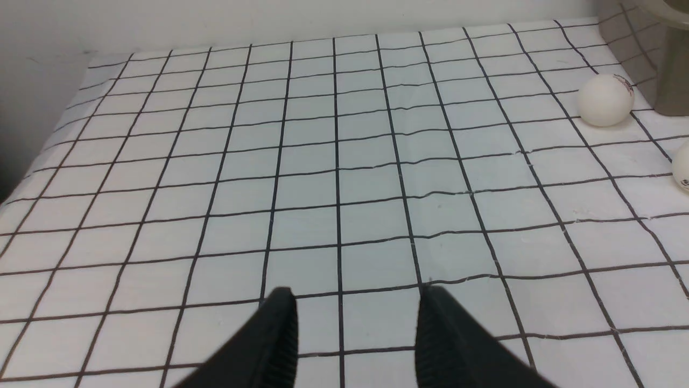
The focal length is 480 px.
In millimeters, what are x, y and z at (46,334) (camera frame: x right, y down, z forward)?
(-180, 81, 293)

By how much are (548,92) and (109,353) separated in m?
0.394

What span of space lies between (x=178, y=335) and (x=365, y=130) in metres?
0.224

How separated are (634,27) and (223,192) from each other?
35.9 cm

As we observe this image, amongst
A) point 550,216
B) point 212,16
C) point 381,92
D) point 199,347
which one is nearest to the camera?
point 199,347

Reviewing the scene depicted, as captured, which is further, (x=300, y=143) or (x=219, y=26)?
(x=219, y=26)

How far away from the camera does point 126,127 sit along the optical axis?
458 millimetres

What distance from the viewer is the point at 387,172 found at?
14.69 inches

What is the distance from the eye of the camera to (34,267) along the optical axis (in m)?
0.335

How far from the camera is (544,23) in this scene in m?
0.530

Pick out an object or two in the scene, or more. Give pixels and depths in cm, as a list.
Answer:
- marked ball (604, 100): 36.9 cm

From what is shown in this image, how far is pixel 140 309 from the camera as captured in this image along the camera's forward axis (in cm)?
30.0

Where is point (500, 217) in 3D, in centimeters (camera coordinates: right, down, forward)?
(10.3, 1.2, 32.7)

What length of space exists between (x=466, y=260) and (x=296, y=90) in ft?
0.858

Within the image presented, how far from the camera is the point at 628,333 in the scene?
10.07 inches

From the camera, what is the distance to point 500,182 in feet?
1.155

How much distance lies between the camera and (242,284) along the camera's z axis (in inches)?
12.06

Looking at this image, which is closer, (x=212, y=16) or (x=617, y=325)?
(x=617, y=325)
